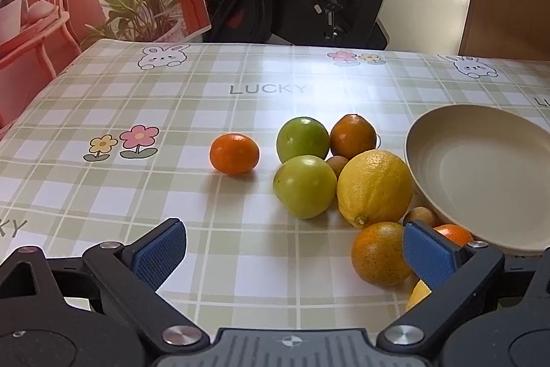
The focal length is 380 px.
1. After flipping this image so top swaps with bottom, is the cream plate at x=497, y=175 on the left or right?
right
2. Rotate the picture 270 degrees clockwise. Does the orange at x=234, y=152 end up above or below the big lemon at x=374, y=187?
below
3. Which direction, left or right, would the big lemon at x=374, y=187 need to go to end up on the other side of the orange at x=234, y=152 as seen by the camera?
left
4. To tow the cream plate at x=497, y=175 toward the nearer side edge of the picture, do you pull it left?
no
